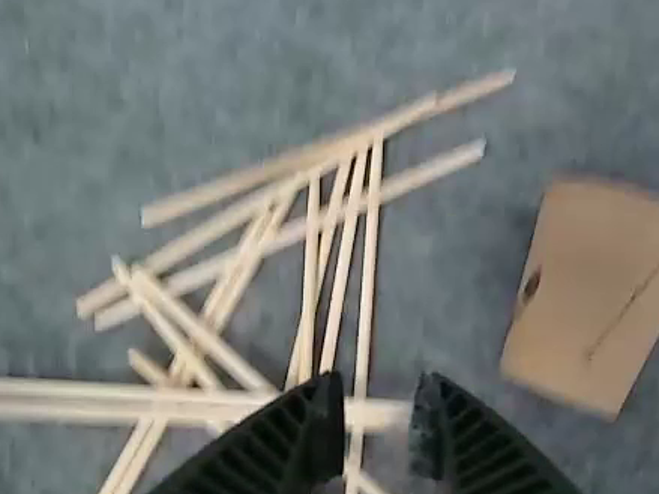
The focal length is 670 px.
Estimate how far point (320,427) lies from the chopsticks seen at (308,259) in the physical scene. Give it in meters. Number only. 0.219
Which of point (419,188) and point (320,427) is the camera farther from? point (419,188)
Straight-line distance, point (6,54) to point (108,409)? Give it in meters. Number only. 0.182
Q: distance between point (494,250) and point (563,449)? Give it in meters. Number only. 0.102
